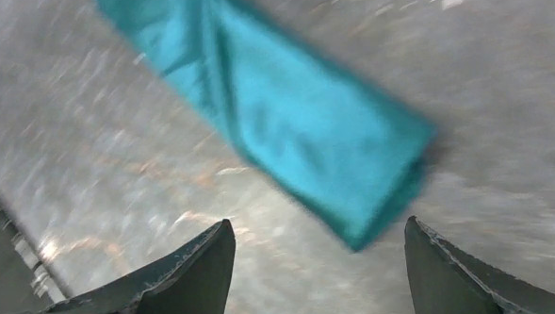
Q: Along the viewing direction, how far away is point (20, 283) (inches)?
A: 12.9
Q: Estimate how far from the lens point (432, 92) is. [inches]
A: 9.6
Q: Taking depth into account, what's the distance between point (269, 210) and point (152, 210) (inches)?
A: 3.5
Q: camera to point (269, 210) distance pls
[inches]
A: 10.6
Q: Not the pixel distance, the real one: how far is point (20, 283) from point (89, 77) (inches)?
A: 6.5
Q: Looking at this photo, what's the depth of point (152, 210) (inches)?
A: 11.7
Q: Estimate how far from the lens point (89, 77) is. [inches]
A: 13.0
